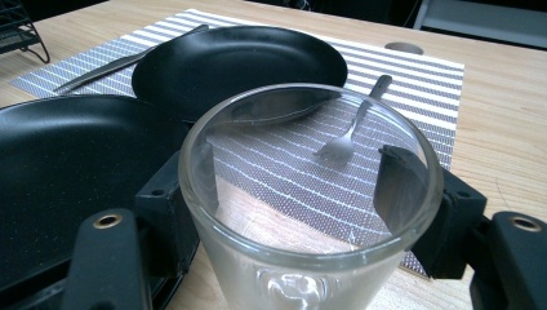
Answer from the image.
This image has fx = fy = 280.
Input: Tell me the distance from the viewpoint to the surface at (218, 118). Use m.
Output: 0.093 m.
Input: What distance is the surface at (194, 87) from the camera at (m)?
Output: 0.286 m.
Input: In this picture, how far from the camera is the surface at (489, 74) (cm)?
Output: 32.4 cm.
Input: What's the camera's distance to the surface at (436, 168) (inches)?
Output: 2.9 in.
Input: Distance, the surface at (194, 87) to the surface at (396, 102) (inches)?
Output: 8.1 in.
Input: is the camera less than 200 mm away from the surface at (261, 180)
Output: Yep.
